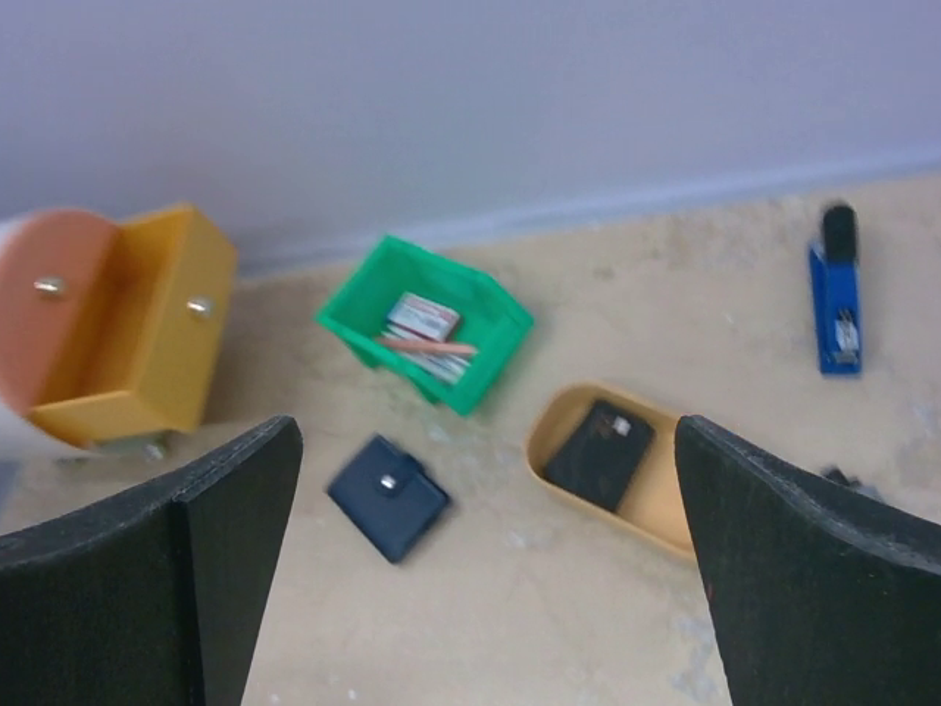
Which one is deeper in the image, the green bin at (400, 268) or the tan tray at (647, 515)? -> the green bin
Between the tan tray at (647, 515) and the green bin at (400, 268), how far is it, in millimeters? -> 352 millimeters
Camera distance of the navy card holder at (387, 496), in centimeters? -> 57.9 centimeters
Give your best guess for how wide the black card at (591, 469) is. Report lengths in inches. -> 2.4 inches
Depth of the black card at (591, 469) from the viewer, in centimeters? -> 53.0 centimeters
